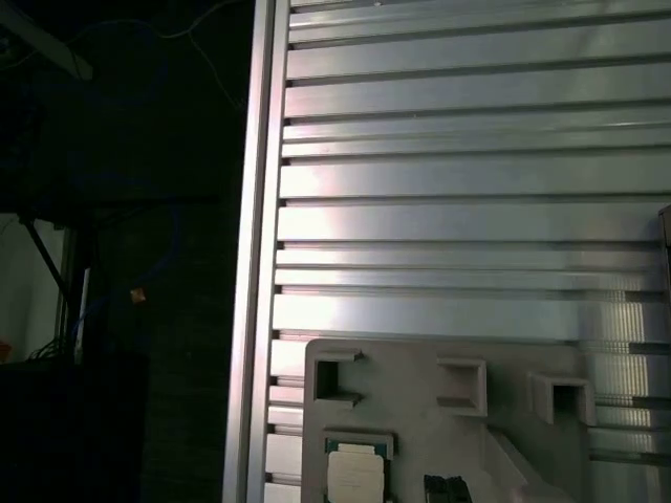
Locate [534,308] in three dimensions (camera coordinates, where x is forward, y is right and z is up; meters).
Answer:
(0.335, 0.161, -0.042)

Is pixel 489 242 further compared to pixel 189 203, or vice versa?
pixel 189 203

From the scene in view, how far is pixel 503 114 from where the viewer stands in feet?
1.16

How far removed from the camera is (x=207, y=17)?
1.33 meters

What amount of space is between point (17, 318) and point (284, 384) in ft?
3.75

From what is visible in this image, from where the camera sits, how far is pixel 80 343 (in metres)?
1.21

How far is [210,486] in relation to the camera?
1149 millimetres

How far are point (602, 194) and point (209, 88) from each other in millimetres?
1238

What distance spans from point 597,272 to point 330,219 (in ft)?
0.73

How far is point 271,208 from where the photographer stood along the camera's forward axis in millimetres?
367

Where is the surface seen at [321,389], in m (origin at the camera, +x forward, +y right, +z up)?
(0.319, -0.012, -0.102)

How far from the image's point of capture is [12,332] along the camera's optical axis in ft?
3.69

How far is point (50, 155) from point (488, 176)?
4.829 ft

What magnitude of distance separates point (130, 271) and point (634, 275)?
1.26 metres

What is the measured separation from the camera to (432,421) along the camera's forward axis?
13.00 inches

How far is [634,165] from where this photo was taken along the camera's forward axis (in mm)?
335

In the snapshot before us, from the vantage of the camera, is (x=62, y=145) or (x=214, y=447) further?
(x=62, y=145)

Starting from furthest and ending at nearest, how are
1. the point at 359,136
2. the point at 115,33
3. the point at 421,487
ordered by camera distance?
the point at 115,33, the point at 359,136, the point at 421,487

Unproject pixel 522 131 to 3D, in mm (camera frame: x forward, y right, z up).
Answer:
(349, 158, 106)

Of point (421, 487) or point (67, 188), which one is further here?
point (67, 188)

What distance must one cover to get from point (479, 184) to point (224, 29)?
1.27 meters

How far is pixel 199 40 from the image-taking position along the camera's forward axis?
4.345 ft

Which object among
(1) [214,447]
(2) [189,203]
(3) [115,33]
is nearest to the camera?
(1) [214,447]
